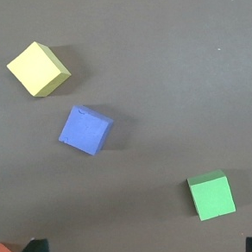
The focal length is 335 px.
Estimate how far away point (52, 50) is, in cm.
57.5
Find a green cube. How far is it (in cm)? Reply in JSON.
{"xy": [211, 195], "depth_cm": 52.9}
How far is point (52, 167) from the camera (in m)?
0.58
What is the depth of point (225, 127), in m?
0.58
